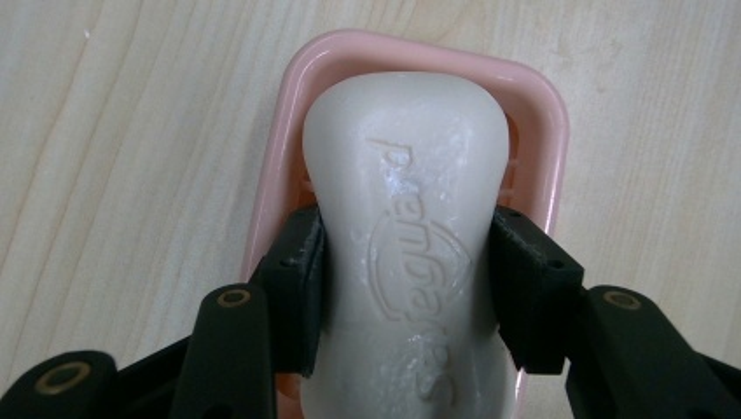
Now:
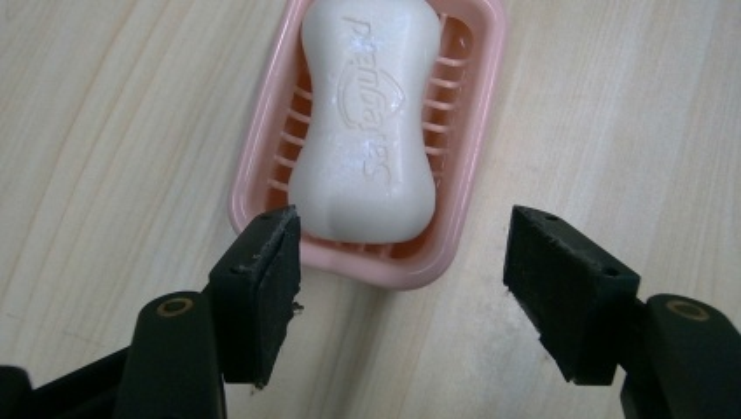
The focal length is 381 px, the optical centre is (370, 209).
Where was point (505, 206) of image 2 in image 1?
hidden
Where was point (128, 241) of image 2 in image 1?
hidden
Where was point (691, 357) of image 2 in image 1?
on the gripper
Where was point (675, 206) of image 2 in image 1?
out of view
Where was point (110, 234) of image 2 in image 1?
hidden
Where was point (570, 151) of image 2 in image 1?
[639, 250]
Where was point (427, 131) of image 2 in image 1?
hidden
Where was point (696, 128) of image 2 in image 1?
out of view
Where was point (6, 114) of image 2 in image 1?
out of view
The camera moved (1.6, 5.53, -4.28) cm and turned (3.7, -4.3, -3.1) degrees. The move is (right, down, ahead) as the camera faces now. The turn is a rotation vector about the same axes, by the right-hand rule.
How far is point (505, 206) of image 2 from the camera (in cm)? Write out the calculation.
Same point in image 1: hidden, so can't triangulate
Depth by eye ~ 16.8 cm
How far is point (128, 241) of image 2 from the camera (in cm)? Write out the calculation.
Same point in image 1: hidden, so can't triangulate
Depth by eye ~ 16.6 cm
